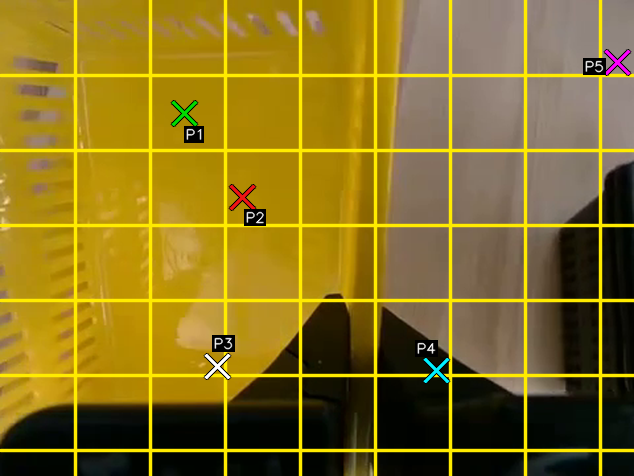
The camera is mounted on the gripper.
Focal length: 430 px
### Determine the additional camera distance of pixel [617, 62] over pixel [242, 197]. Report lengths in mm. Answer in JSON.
{"answer_mm": 67}

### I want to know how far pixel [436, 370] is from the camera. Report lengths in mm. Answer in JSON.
{"answer_mm": 67}

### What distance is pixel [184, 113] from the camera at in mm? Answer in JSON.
{"answer_mm": 183}

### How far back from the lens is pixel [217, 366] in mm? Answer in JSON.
{"answer_mm": 199}

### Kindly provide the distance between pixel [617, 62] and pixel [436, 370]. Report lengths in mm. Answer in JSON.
{"answer_mm": 275}

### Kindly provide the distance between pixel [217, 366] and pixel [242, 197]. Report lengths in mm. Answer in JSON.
{"answer_mm": 80}

